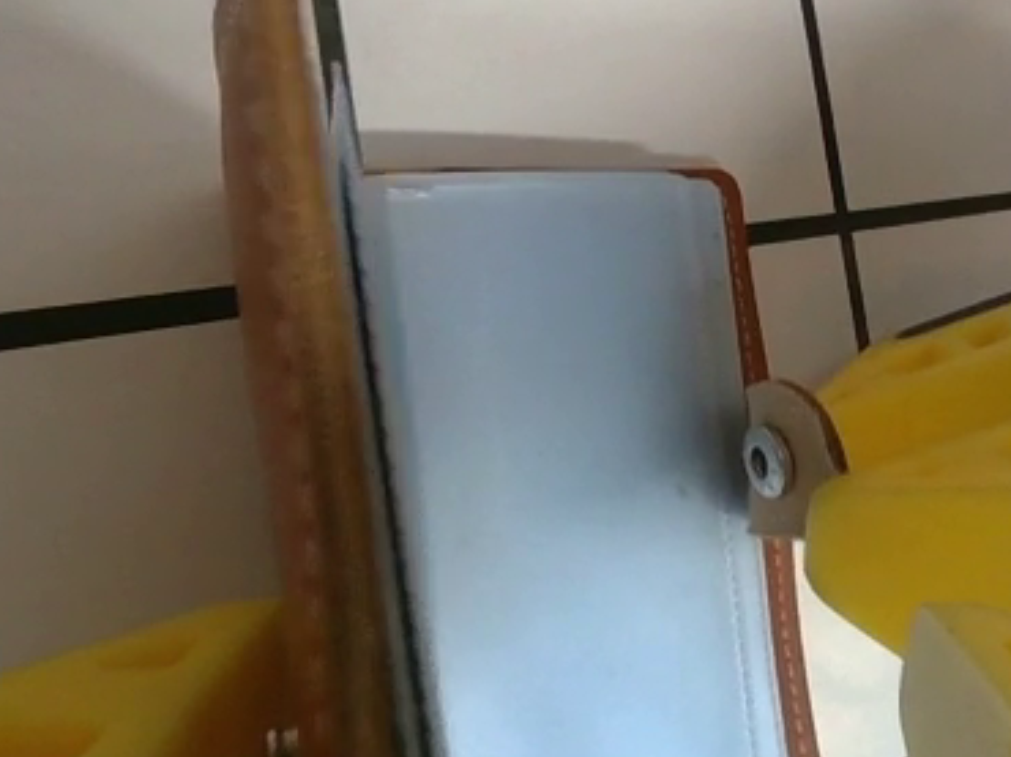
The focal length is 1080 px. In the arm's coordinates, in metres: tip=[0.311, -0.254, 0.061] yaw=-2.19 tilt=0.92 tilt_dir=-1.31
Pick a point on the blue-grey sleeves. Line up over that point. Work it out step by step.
Blue-grey sleeves: at (566, 498)
Spot straight below the gripper: (337, 601)
Offset right in the image ≈ 0.028 m
Offset up in the image ≈ 0.013 m
Image right, in the arm's axes = (cos(yaw), sin(yaw)) = (cos(-2.19), sin(-2.19)) = (-0.580, -0.814)
Image up, in the arm's axes = (-sin(yaw), cos(yaw)) = (0.814, -0.580)
Move = offset right · image right + offset up · image up = 0.028 · (-0.580, -0.814) + 0.013 · (0.814, -0.580) = (-0.006, -0.030) m
Target = tip + move = (0.311, -0.254) + (-0.006, -0.030) = (0.305, -0.284) m
Length of the move = √((-0.006)² + (-0.030)²) = 0.031 m
Lined up to begin with (within 0.02 m)? 0.031 ≥ 0.02, so no
